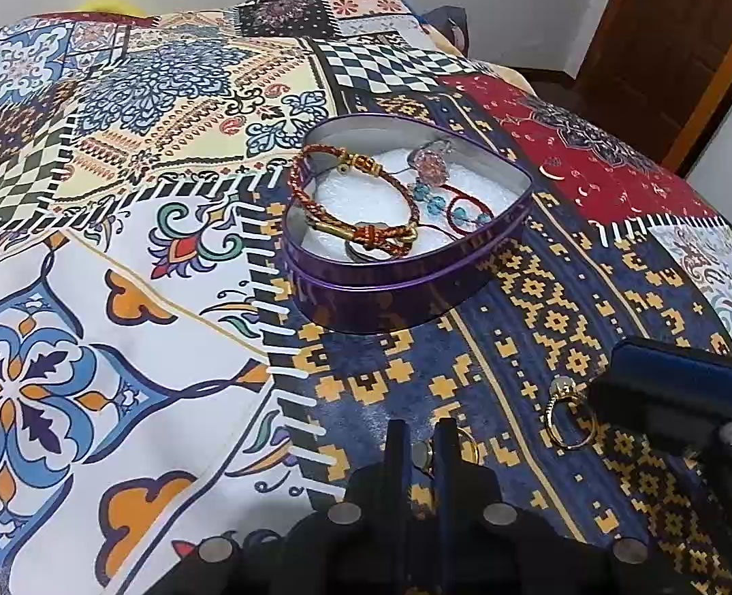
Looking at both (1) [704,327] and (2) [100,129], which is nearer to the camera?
(1) [704,327]

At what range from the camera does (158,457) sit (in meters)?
0.10

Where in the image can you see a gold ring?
[567, 423]

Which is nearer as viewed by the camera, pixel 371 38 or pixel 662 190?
pixel 662 190

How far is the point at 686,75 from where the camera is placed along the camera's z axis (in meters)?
1.15

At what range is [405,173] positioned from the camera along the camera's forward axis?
175 mm

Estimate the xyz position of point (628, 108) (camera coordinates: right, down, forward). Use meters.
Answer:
(1.150, -0.897, 1.493)

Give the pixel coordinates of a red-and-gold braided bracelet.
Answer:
(349, 202)

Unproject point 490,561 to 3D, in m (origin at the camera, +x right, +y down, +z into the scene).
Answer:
(0.021, 0.048, 0.062)

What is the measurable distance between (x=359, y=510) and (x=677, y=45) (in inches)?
77.47

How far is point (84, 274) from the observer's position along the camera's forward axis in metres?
0.15

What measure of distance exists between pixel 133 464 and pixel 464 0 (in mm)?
1776

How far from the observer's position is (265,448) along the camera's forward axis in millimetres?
118

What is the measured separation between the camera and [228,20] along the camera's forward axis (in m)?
0.57

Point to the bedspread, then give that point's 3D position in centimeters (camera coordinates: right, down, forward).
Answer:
(84, 270), at (-12.3, -1.4, 15.1)

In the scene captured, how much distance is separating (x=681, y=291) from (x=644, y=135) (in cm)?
181.7

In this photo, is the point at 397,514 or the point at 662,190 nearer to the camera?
the point at 397,514

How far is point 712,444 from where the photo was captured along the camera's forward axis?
0.07 meters

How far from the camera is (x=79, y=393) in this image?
0.11m

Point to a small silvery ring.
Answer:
(422, 454)

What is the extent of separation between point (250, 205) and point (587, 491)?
0.594ft
